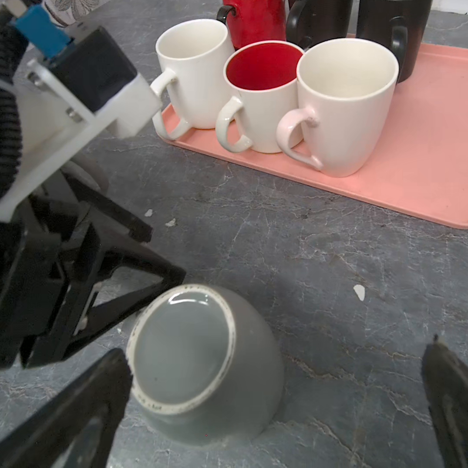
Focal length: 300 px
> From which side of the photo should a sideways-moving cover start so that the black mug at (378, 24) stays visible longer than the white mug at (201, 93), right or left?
left
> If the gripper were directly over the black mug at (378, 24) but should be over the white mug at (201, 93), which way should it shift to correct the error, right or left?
left
